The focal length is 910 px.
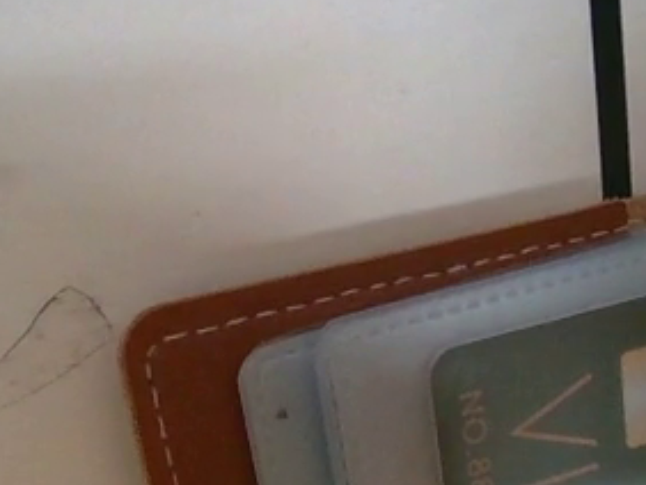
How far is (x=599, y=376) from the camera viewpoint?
9.4cm

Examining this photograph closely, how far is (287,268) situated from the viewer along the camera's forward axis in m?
0.09

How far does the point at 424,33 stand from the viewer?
0.314 ft

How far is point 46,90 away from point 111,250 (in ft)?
0.05

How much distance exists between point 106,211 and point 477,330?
0.125ft

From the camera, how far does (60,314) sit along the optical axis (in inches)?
3.43

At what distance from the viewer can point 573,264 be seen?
0.09m

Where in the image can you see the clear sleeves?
(360,467)

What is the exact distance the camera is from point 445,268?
9.4cm

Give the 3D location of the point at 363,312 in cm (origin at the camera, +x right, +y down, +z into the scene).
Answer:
(0.4, 0.7, 8.8)

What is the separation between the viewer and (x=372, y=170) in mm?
95

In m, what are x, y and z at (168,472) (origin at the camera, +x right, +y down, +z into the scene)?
(-0.015, 0.022, 0.085)

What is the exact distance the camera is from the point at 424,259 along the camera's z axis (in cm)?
9.6
